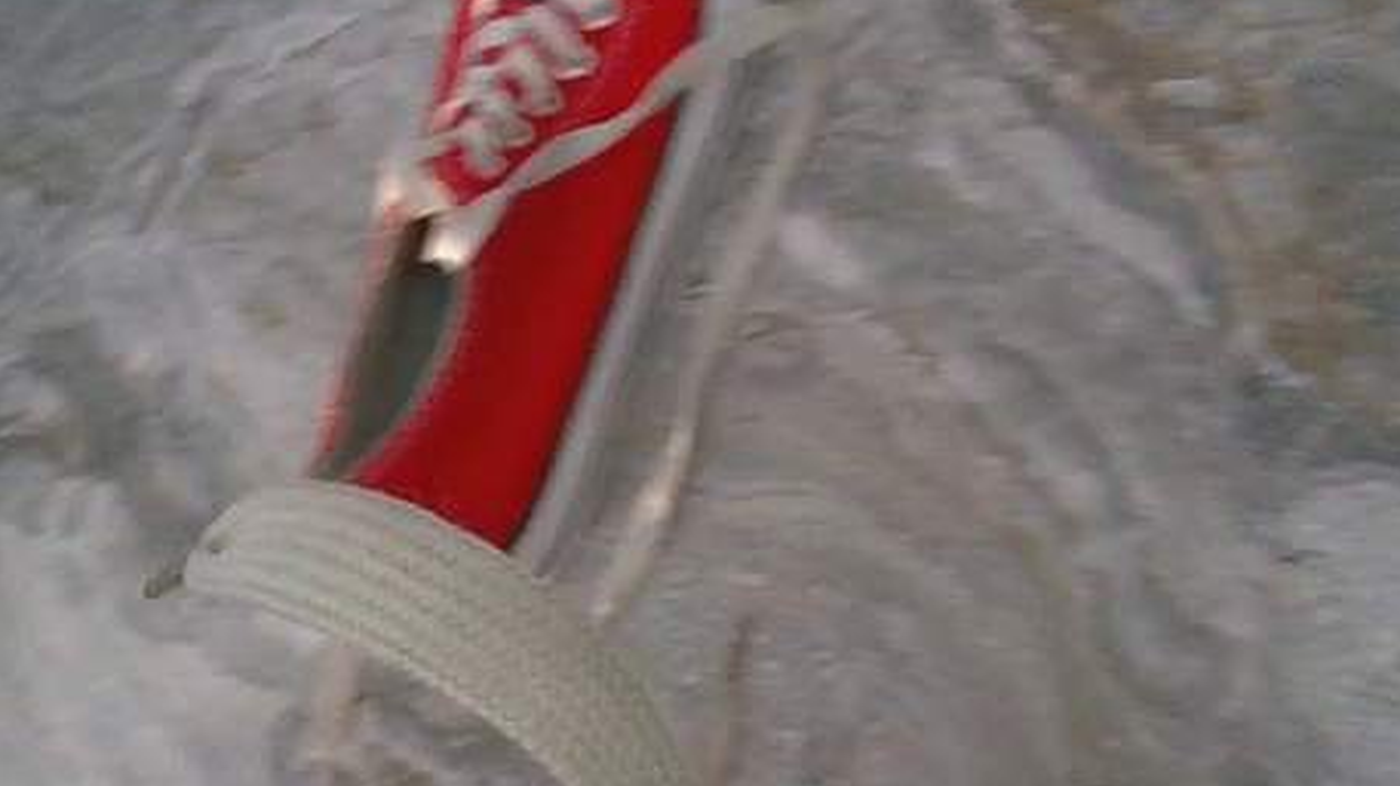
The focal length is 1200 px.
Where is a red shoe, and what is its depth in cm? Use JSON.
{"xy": [538, 198], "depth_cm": 30.0}
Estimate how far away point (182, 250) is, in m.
0.437
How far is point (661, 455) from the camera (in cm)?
32.9
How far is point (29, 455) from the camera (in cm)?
45.6
